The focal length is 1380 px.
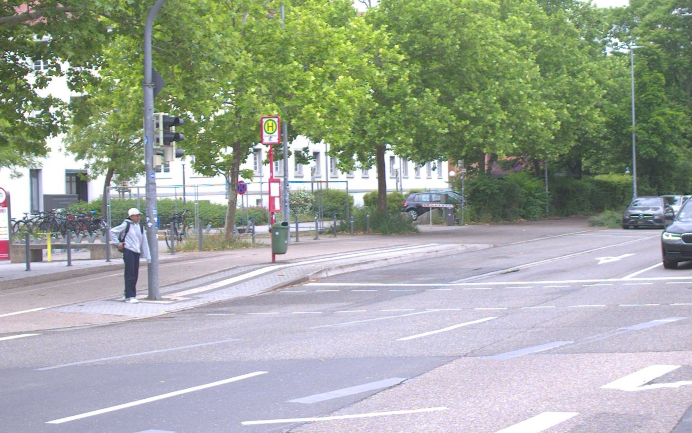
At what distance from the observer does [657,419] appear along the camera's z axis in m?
9.52

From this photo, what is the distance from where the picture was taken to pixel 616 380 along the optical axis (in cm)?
1157

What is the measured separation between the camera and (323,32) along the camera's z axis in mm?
39298

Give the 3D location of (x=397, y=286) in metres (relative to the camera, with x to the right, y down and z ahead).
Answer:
(0.99, 1.34, 26.56)

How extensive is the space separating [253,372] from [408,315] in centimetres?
688

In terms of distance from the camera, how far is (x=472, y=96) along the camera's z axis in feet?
164

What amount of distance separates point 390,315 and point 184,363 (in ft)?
21.2

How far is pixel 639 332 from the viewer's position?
50.5 feet

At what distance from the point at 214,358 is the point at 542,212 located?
187 ft

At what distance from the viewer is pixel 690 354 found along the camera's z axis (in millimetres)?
13138

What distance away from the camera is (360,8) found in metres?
48.1

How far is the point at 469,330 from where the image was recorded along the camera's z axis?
16617 mm

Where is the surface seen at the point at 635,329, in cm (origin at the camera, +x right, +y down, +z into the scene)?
(331, 128, 1581)

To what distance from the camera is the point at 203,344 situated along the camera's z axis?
16.3 meters

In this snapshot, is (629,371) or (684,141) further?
(684,141)

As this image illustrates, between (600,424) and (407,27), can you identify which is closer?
(600,424)

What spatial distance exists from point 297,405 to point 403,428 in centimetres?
149

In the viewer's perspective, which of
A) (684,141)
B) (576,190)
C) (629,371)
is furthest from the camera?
(576,190)

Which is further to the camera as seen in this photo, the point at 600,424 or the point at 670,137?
the point at 670,137

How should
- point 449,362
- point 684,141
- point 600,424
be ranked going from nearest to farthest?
point 600,424 < point 449,362 < point 684,141

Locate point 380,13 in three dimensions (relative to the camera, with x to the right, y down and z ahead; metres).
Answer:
(1.21, -7.11, 48.66)

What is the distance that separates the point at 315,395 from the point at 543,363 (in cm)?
263

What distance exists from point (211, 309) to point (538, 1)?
148 ft
